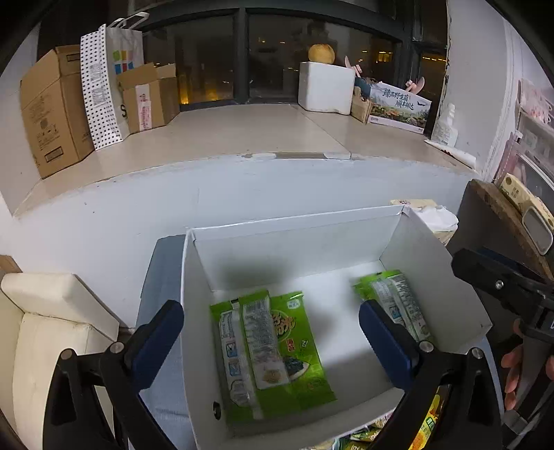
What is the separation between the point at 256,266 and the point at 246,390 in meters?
0.154

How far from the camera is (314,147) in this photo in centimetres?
36.0

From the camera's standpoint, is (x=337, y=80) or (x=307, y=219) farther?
(x=337, y=80)

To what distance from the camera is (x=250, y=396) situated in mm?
171

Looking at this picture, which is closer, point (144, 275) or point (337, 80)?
point (144, 275)

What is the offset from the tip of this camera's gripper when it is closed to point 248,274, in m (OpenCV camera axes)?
(-0.033, 0.012, 0.150)

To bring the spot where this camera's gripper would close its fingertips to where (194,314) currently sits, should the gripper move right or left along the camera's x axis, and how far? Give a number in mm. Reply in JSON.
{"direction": "left", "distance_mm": 70}

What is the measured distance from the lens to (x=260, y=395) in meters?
0.172

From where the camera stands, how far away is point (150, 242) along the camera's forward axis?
0.406 metres

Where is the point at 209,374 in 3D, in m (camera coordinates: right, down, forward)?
(-0.060, 0.128, 0.166)

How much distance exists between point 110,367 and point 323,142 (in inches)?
17.57

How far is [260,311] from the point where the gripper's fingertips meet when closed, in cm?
12.2

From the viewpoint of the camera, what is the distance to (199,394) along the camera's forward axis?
12.3 centimetres

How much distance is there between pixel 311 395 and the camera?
0.594 ft

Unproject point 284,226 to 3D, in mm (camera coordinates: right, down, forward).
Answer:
(13, -15, 238)

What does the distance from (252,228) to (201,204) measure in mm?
182

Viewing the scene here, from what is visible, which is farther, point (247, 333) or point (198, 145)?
point (198, 145)

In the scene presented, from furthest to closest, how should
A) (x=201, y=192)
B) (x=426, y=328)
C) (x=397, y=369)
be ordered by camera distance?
(x=201, y=192) > (x=426, y=328) > (x=397, y=369)

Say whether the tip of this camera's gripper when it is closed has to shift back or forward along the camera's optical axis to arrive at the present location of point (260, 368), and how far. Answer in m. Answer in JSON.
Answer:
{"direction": "forward", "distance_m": 0.062}

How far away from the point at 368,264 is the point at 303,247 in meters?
0.137

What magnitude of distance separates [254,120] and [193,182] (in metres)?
0.280

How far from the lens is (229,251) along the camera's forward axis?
247 mm

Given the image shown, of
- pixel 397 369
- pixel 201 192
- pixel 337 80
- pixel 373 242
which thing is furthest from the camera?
pixel 337 80

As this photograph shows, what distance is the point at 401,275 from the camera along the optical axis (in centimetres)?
27.4

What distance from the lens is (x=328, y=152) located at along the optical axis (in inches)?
13.80

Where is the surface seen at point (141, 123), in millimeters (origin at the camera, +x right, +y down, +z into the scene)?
(-398, -350, 482)

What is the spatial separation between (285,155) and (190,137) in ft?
0.759
